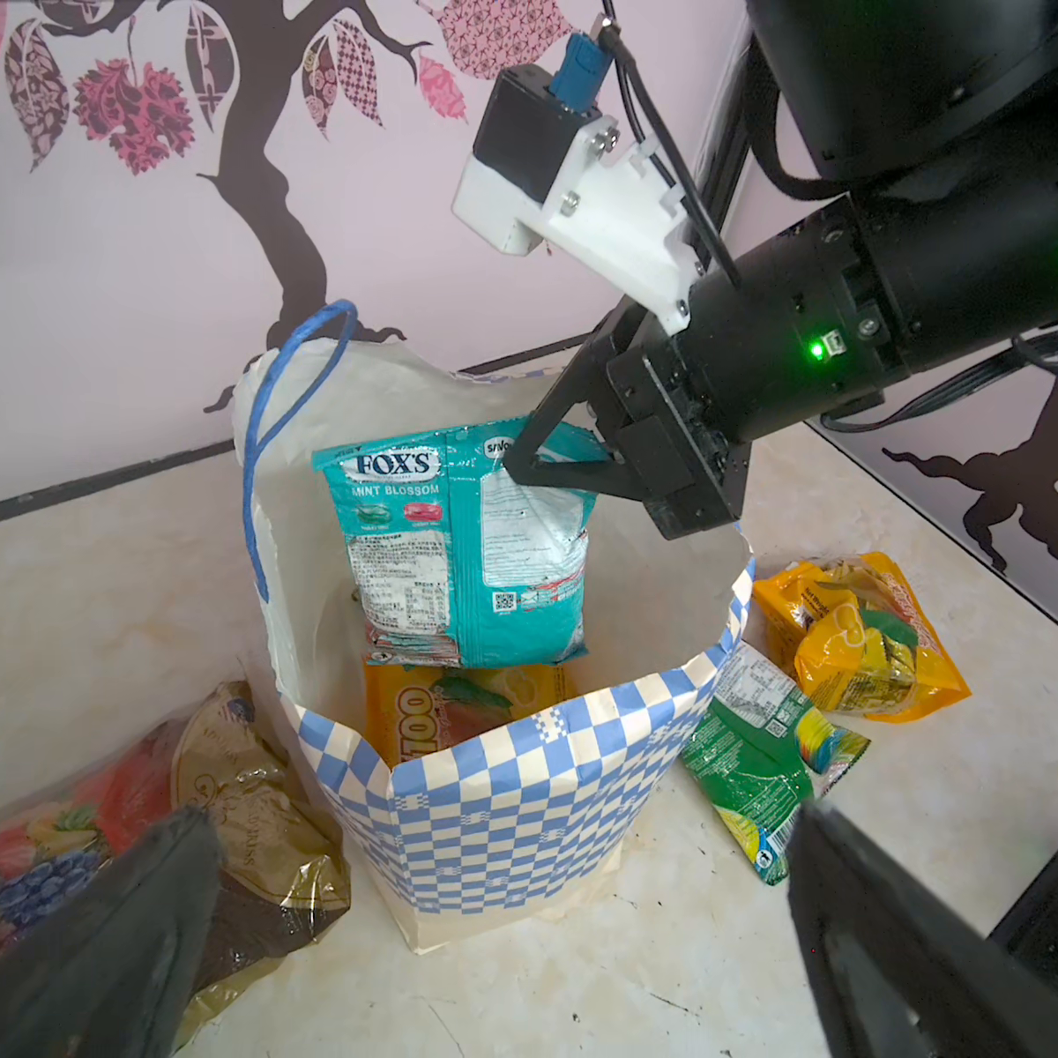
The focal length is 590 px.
Question: In a mirror-image copy of this picture, where would the yellow-orange packet seen at (x=853, y=637) be relative to the teal packet seen at (x=465, y=548): right or left?
Answer: left

Question: If the camera had to face away from the yellow-orange packet seen at (x=853, y=637), which way would it rotate, left or right?
Answer: left

Question: In a depth visualization where nearer surfaces are drawn brighter, which would appear brighter, the yellow-orange packet seen at (x=853, y=637) or the teal packet seen at (x=465, y=548)?
Answer: the teal packet

